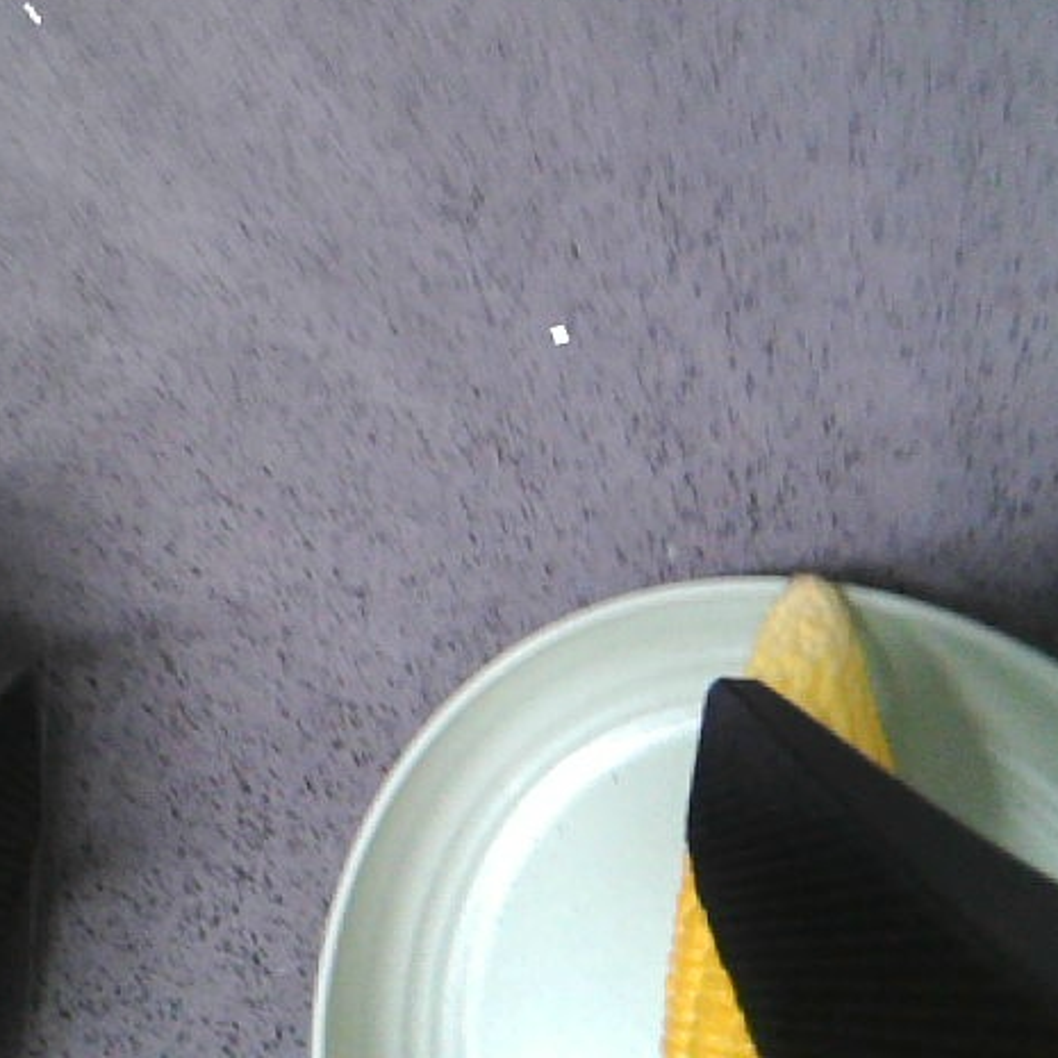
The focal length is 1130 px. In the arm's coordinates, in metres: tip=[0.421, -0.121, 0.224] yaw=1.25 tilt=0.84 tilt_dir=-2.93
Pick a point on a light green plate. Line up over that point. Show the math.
Light green plate: pixel (508, 886)
Spot straight below the gripper: (719, 822)
Error right in the image: about -0.048 m
Error up in the image: about -0.015 m
Image right, in the arm's axes = (cos(yaw), sin(yaw)) = (cos(1.25), sin(1.25)) = (0.315, 0.949)
Image up, in the arm's axes = (-sin(yaw), cos(yaw)) = (-0.949, 0.315)
Move = error right * image right + error up * image up = -0.048 * (0.315, 0.949) + (-0.015) * (-0.949, 0.315) = (-0.001, -0.050) m
New position = tip + move = (0.421, -0.121) + (-0.001, -0.050) = (0.420, -0.171) m
Distance to move = sqrt((-0.001)^2 + (-0.050)^2) = 0.050 m
Lined up to begin with (within 0.02 m)? 0.050 >= 0.02, so no
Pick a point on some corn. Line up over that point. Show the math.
Corn: pixel (808, 658)
Spot straight below the gripper: (719, 822)
Error right in the image: about 0.028 m
Error up in the image: about 0.028 m
Image right, in the arm's axes = (cos(yaw), sin(yaw)) = (cos(1.25), sin(1.25)) = (0.315, 0.949)
Image up, in the arm's axes = (-sin(yaw), cos(yaw)) = (-0.949, 0.315)
Move = error right * image right + error up * image up = 0.028 * (0.315, 0.949) + 0.028 * (-0.949, 0.315) = (-0.018, 0.035) m
New position = tip + move = (0.421, -0.121) + (-0.018, 0.035) = (0.403, -0.086) m
Distance to move = sqrt((-0.018)^2 + 0.035^2) = 0.039 m
Lined up to begin with (within 0.02 m)? 0.039 >= 0.02, so no
